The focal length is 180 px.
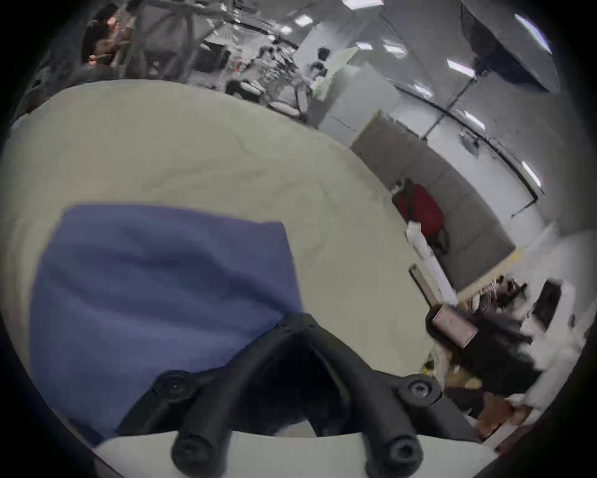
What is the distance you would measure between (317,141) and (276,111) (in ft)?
7.101

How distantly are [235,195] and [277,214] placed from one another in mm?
62

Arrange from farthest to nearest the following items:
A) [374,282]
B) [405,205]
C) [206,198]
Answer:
[405,205] > [374,282] > [206,198]

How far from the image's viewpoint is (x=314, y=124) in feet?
9.050

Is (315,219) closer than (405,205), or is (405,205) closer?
(315,219)

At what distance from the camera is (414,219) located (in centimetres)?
63.2

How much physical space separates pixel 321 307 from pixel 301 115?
2952 mm

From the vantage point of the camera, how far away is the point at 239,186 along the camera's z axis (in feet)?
0.770

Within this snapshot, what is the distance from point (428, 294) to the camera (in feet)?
1.158

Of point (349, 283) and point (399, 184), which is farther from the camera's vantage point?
point (399, 184)

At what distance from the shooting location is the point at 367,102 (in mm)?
2312

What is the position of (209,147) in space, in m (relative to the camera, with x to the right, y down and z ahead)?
(-0.157, -0.161, 0.257)

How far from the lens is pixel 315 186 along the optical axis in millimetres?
367

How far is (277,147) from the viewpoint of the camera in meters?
0.412

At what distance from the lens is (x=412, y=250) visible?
491mm

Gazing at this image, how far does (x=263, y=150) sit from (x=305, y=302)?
0.326 meters

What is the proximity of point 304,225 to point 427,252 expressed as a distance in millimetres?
510

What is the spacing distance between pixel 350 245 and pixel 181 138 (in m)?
0.356

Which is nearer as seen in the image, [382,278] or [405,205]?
[382,278]

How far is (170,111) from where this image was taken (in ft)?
0.907

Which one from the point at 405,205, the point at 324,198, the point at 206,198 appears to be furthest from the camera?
the point at 405,205

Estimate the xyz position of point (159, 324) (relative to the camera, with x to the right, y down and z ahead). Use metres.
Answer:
(-0.092, 0.057, 0.085)

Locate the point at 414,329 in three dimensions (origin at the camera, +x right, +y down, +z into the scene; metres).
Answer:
(0.206, 0.160, 0.247)
